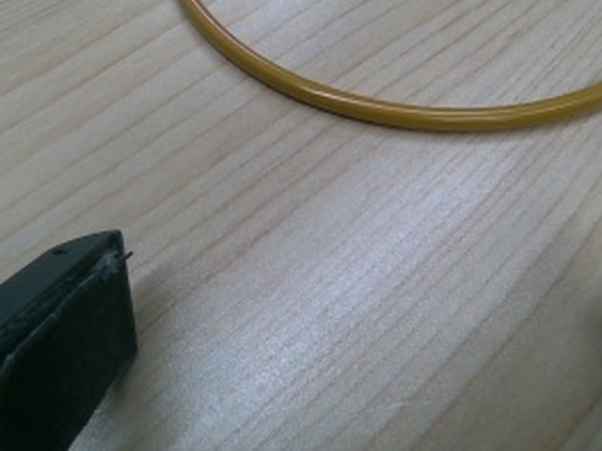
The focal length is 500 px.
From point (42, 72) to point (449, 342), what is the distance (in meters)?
0.121

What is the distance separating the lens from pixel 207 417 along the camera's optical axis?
9.3 centimetres

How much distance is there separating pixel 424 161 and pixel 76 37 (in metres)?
0.100

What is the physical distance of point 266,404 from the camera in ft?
0.308

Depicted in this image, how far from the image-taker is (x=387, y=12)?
136mm

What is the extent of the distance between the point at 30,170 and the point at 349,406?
0.090m

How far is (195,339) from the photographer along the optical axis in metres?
0.100

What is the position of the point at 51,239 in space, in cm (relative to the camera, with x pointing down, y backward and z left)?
(0.3, -11.1, 5.5)

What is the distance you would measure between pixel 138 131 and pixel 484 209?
8.4 centimetres

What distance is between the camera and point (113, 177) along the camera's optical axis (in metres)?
0.117

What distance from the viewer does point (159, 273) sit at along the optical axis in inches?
4.18

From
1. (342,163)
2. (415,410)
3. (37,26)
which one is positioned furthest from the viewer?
(37,26)

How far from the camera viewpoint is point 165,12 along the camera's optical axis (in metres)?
0.139

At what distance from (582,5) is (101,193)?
136 millimetres

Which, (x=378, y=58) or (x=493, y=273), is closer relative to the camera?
(x=493, y=273)

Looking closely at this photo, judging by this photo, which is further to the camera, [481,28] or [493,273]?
[481,28]

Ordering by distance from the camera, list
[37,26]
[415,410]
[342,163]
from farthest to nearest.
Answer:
[37,26] → [342,163] → [415,410]

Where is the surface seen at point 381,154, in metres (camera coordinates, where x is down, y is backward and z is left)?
(-0.017, -0.116, -0.019)

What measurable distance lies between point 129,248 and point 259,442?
0.161ft

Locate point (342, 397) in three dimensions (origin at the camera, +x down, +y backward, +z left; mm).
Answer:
(32, -94, -8)

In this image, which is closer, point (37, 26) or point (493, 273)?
point (493, 273)

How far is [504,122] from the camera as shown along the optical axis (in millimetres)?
115

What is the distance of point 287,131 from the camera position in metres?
0.120
